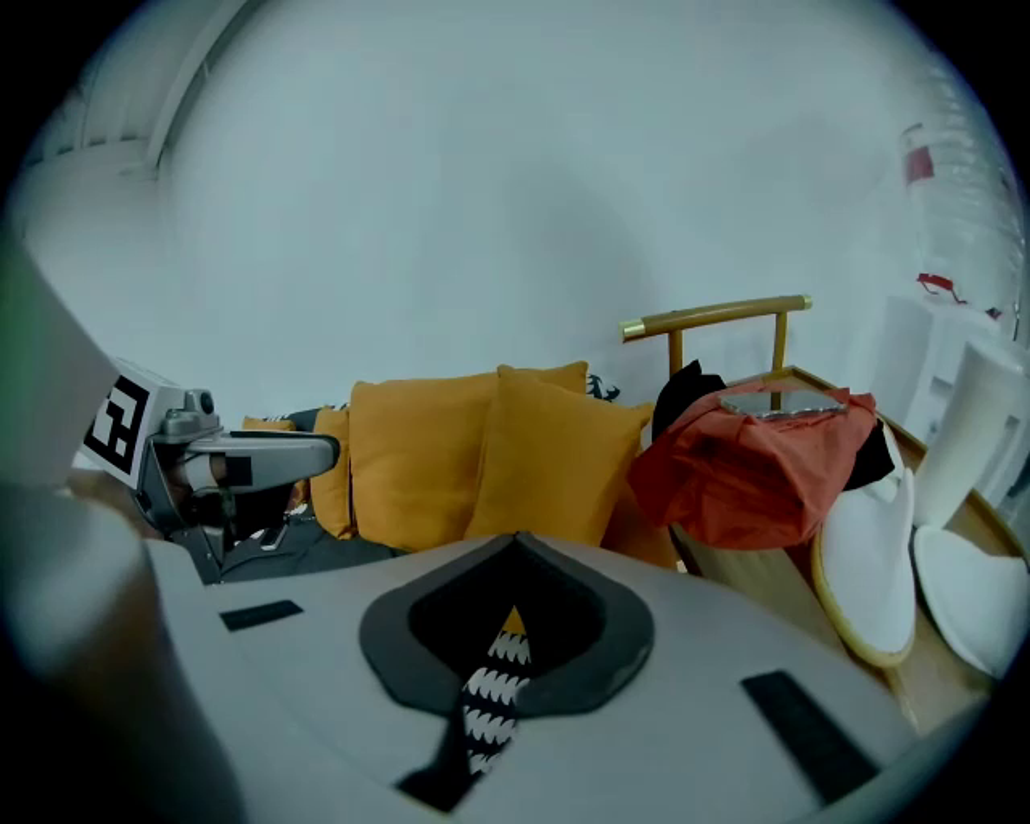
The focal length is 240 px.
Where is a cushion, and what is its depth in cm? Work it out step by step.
Location: (559, 451)
Opposite edges: (483, 452), (620, 485)
Span in pixels = √((620 - 483)² + (485 - 452)²) = 141 px
Actual span ≈ 15.4 cm
Depth = focal length × actual span / span in pixels = 240 × 15.4 / 141 = 26.2 cm
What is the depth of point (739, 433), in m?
0.14
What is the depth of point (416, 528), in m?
0.40
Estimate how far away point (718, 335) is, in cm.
35.2
